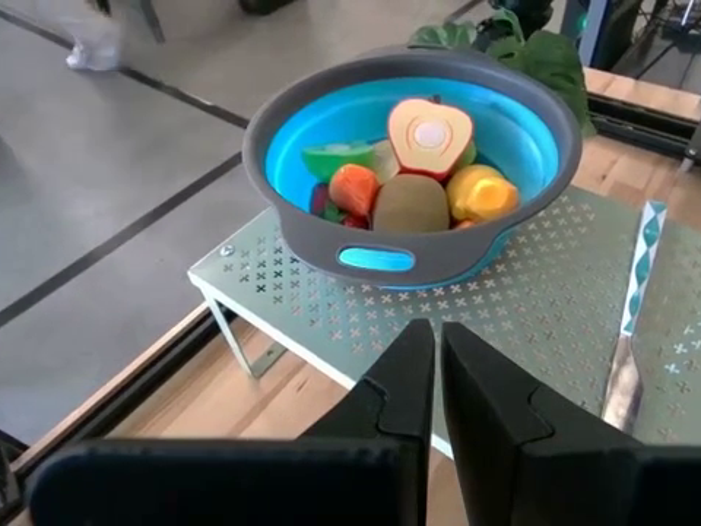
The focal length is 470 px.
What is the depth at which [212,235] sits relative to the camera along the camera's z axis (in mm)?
1849

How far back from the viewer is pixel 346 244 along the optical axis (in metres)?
0.217

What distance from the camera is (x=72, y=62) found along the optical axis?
3.012 meters

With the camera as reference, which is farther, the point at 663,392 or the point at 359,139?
the point at 359,139

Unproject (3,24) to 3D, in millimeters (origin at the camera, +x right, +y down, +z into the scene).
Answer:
(-2415, -1670, 3507)

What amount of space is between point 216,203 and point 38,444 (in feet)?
5.400

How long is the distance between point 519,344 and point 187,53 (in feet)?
10.593

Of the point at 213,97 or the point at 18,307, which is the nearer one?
the point at 18,307

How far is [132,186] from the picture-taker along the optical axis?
6.960 ft

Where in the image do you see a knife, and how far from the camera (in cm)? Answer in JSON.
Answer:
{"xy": [634, 316], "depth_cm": 26.0}

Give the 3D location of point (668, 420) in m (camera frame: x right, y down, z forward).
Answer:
(0.161, 0.080, 0.225)

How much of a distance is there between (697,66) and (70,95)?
3.285m

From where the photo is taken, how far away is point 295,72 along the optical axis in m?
2.724

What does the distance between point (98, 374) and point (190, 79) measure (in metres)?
1.900

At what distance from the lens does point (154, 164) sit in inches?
87.44

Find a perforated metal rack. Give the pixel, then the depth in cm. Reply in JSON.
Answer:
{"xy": [533, 278], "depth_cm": 29.5}

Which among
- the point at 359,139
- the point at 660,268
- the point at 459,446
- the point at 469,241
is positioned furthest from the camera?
the point at 359,139

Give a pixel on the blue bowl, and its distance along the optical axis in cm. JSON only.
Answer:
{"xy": [300, 124], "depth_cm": 32.8}

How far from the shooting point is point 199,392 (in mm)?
439

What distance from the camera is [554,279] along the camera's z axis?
0.960ft
